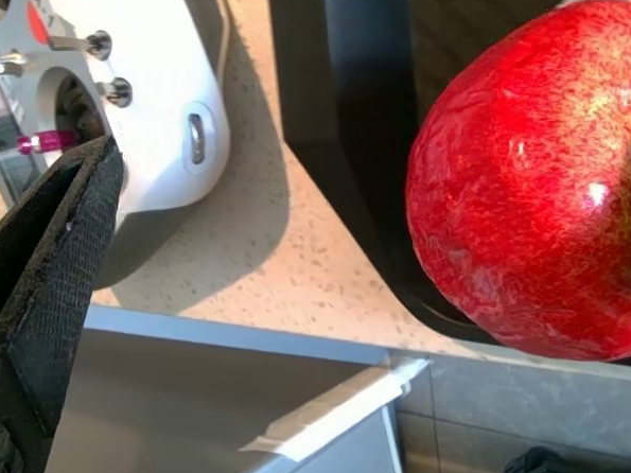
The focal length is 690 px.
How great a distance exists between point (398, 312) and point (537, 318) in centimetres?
12.5

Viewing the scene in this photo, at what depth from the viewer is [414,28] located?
22.2 cm

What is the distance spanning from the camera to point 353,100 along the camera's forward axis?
0.218m

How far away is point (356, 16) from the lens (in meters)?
0.214

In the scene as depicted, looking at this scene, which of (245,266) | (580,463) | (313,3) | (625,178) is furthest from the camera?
(580,463)

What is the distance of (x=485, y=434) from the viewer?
1214 millimetres

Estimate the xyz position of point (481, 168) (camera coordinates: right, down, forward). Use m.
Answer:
(0.033, -0.014, 0.136)

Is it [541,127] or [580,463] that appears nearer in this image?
[541,127]

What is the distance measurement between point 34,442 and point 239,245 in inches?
8.87

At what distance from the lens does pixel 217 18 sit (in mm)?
278

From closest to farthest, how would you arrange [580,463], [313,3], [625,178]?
[625,178] < [313,3] < [580,463]

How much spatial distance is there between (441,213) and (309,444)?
0.160 meters

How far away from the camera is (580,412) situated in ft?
3.583

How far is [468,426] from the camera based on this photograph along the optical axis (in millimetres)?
1232

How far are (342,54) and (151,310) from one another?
205 mm

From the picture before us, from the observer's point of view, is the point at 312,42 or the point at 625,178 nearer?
the point at 625,178

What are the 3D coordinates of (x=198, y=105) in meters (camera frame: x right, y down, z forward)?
(-0.043, -0.048, 0.249)

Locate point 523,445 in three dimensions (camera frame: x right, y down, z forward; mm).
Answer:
(350, 351, 1172)

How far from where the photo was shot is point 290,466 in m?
0.269

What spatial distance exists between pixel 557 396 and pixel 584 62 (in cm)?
107.3

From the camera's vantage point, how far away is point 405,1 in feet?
0.724

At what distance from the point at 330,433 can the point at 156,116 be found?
14.4cm

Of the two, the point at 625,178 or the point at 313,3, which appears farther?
the point at 313,3
